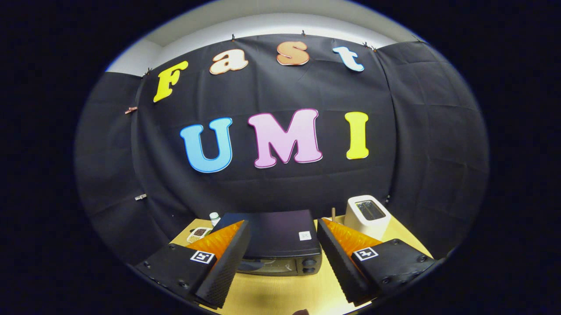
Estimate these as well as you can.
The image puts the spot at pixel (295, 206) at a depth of 79.5 centimetres.
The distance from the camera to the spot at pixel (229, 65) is 59.0 centimetres.
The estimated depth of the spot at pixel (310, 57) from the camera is 61.6 centimetres.
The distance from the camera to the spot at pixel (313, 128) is 70.9 centimetres.
